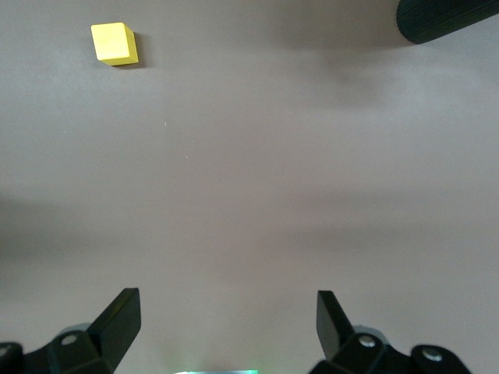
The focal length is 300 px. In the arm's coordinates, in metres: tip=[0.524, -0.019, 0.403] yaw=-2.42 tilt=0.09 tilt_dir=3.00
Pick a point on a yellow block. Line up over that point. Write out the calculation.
Yellow block: pixel (113, 38)
Spot straight below the gripper: (230, 180)
Offset right in the image ≈ -0.170 m
Offset up in the image ≈ 0.228 m
Image right, in the arm's axes = (cos(yaw), sin(yaw)) = (cos(-2.42), sin(-2.42)) = (-0.751, -0.661)
Image up, in the arm's axes = (-sin(yaw), cos(yaw)) = (0.661, -0.751)
Move = offset right × image right + offset up × image up = -0.170 × (-0.751, -0.661) + 0.228 × (0.661, -0.751) = (0.278, -0.059) m
New position = tip + move = (0.524, -0.019) + (0.278, -0.059) = (0.802, -0.078) m
Length of the move = √(0.278² + (-0.059)²) = 0.284 m
Already lined up (within 0.02 m)? 0.284 ≥ 0.02, so no
